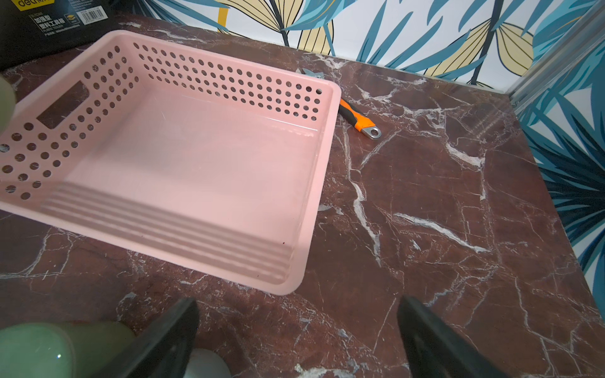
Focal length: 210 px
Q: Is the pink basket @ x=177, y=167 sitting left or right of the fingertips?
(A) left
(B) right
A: (A) left
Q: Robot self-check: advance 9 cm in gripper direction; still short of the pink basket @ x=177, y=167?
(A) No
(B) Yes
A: (B) Yes
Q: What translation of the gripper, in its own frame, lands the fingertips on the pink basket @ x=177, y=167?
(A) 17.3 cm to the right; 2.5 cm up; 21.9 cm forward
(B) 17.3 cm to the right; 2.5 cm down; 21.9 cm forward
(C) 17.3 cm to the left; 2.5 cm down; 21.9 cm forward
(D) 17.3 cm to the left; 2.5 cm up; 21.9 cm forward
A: (C) 17.3 cm to the left; 2.5 cm down; 21.9 cm forward
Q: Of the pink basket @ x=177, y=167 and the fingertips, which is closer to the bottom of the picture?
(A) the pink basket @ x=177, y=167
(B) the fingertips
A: (B) the fingertips
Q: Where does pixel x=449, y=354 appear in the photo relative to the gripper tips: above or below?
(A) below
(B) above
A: (A) below
